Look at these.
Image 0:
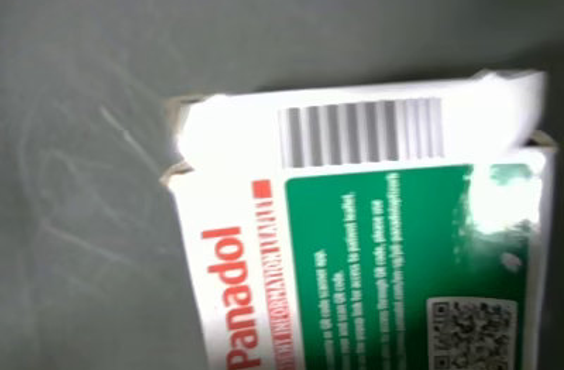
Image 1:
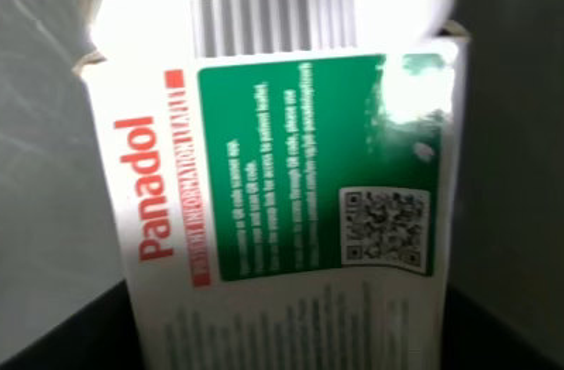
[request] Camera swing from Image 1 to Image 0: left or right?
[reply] left
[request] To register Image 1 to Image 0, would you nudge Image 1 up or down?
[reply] down
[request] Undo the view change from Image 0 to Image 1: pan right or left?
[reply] left
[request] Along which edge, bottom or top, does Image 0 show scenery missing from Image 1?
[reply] top
